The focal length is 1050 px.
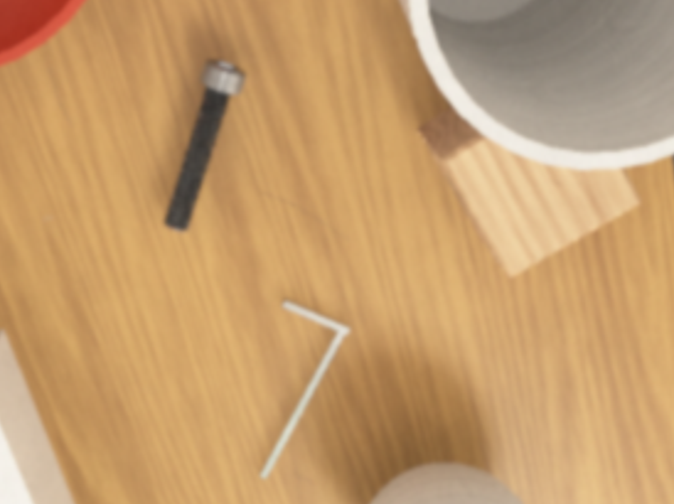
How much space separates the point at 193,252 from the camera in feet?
1.031

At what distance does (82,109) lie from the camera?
297mm

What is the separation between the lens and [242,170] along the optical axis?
1.009 ft

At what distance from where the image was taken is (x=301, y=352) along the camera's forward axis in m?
0.328

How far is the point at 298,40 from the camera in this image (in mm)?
297

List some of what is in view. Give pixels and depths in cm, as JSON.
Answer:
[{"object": "hex key", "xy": [313, 379], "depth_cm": 32.8}, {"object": "bolt", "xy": [202, 138], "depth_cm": 29.4}, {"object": "block", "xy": [522, 192], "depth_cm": 27.7}]

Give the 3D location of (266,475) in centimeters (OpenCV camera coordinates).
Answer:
(-2.3, 7.3, 33.8)

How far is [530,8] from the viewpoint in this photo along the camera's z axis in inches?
11.51

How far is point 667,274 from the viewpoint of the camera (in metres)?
0.332

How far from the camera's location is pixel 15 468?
294 millimetres
